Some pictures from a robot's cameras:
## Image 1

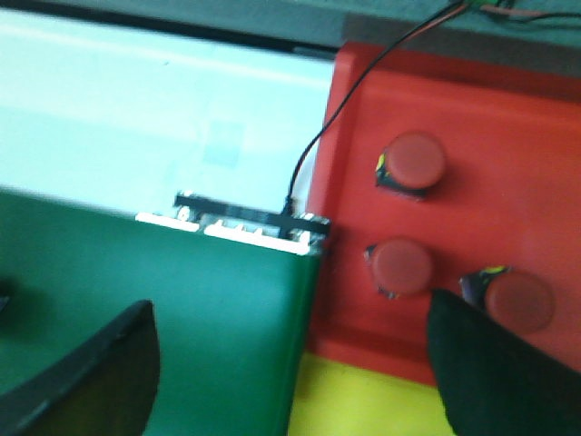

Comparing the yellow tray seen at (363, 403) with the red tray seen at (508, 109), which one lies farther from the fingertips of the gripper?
red tray
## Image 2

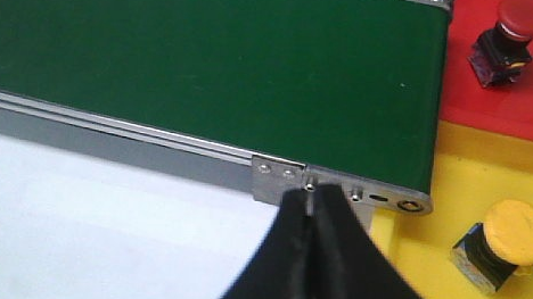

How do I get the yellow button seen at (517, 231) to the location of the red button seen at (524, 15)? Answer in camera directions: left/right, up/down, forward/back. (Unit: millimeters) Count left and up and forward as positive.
-38, 132, 88
